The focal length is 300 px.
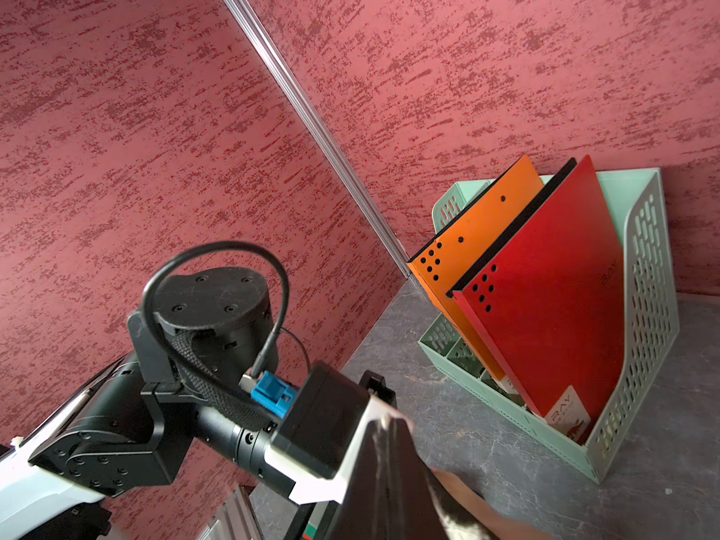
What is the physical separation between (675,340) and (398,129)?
0.60m

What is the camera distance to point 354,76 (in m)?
0.63

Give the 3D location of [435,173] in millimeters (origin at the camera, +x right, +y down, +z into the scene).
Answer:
(172, -204, 670)

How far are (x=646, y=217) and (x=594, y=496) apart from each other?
13.07 inches

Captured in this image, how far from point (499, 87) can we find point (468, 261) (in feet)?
0.86

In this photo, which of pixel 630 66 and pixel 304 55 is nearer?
pixel 630 66

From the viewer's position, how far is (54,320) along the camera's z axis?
59.0 centimetres

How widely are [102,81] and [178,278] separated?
0.64 m

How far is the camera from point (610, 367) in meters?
0.41

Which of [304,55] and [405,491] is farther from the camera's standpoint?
[304,55]

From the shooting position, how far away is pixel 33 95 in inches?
21.72

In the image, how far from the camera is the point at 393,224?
93.5 centimetres

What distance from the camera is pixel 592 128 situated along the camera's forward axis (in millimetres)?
406

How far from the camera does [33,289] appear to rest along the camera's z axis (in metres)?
0.57

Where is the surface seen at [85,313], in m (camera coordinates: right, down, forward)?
(-0.512, 0.075, 0.611)

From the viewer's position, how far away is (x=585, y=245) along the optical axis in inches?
14.35

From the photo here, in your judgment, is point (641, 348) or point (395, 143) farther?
point (395, 143)

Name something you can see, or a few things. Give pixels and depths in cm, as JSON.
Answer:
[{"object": "green file rack", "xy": [649, 280], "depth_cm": 35.0}]
